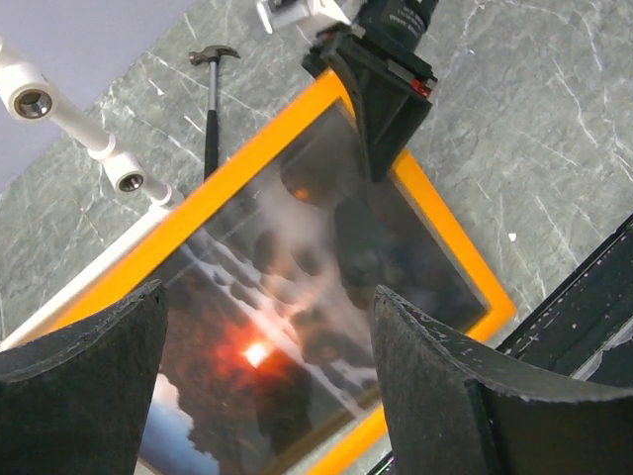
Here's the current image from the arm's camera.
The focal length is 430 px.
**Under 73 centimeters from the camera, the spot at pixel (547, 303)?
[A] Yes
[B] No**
[A] Yes

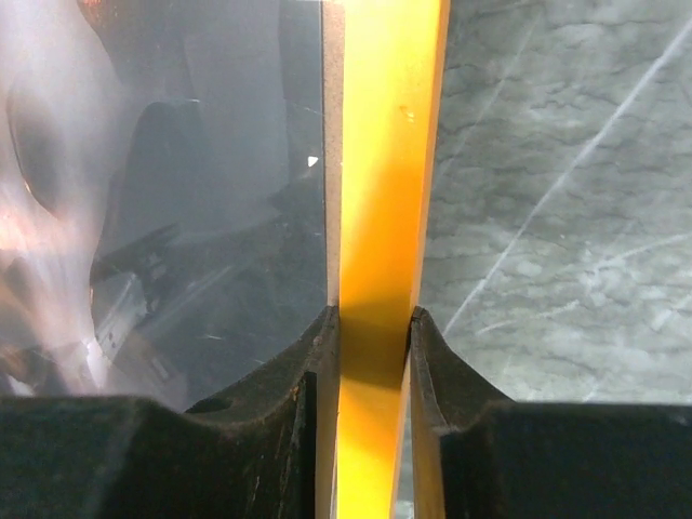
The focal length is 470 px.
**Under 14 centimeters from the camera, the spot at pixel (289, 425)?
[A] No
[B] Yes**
[B] Yes

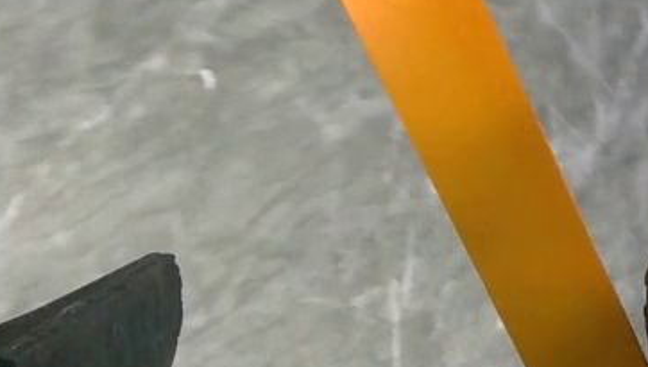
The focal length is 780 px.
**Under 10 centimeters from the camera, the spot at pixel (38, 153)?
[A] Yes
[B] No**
[B] No

